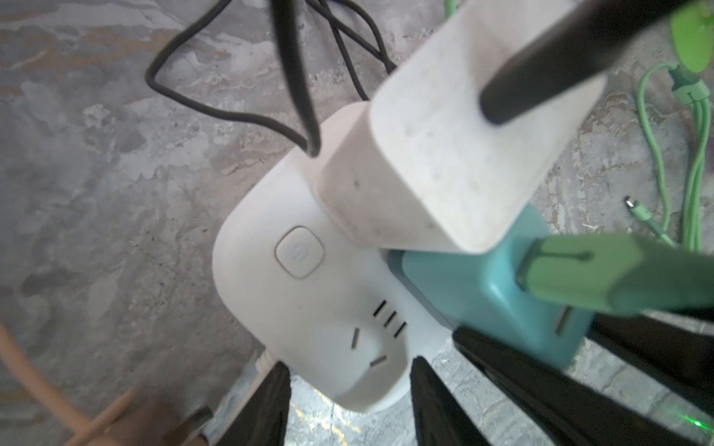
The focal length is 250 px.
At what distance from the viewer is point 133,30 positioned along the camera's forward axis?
10.0 centimetres

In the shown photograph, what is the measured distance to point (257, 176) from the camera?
114mm

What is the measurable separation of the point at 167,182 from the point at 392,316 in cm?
10.5

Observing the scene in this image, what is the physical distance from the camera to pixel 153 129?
10.2cm

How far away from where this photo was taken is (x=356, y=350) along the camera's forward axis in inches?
3.79

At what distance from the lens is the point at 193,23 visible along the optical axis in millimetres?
106

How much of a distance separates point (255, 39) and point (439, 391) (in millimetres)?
149

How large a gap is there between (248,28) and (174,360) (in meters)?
0.14

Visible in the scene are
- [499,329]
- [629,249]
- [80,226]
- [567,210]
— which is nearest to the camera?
[629,249]

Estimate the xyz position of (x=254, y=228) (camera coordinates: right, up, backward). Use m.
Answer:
(-0.032, 0.000, -0.084)

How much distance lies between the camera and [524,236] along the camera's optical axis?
0.06 meters

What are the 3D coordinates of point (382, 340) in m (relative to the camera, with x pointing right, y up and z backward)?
(0.012, -0.042, -0.099)

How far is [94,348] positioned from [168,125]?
0.09 m

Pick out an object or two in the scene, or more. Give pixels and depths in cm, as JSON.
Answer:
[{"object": "white socket strip", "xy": [309, 309], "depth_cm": 9.0}]

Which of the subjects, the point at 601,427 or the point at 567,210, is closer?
the point at 601,427

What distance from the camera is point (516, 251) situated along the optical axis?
58 mm

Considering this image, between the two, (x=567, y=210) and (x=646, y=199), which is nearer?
(x=567, y=210)

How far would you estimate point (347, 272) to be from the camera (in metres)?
0.09
